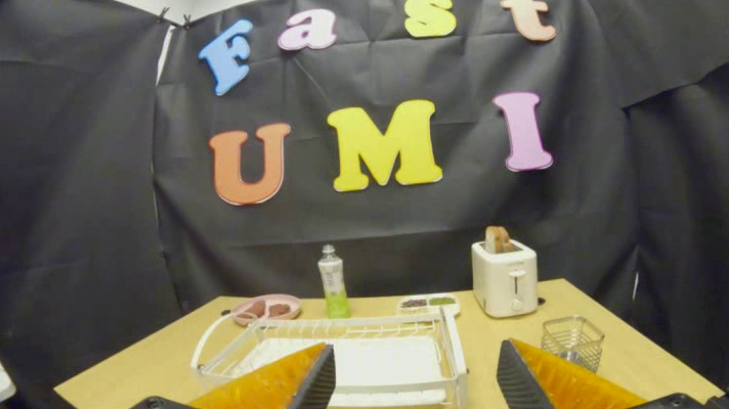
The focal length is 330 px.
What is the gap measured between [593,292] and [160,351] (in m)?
1.332

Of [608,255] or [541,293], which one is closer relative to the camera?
[541,293]

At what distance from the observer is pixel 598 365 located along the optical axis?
358 mm

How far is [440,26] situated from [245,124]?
82.0 cm

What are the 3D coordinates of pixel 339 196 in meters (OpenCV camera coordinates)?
(-0.083, -0.029, 1.081)

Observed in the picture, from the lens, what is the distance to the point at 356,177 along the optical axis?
3.525 feet

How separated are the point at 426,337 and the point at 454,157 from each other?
0.656 m

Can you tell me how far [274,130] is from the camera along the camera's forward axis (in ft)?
3.685

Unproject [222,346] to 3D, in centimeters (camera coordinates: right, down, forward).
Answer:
(-34.8, 36.7, 65.4)

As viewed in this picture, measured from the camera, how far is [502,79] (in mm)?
976

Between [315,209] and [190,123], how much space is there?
2.251 ft

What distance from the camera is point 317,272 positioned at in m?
1.091

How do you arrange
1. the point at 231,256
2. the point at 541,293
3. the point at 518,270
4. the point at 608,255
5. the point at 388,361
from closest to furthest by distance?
the point at 388,361 → the point at 518,270 → the point at 541,293 → the point at 608,255 → the point at 231,256

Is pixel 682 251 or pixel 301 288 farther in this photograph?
pixel 301 288

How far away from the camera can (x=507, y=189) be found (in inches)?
38.44

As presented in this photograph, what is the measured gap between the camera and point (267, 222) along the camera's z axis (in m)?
1.122

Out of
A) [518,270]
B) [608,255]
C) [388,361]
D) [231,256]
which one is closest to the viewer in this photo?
[388,361]

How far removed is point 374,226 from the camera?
105.8 centimetres

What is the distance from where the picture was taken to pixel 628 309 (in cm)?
87.5

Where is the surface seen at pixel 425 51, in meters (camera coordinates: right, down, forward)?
(0.189, -0.616, 1.023)

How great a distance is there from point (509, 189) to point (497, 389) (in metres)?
0.742

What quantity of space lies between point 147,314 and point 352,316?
0.884 metres
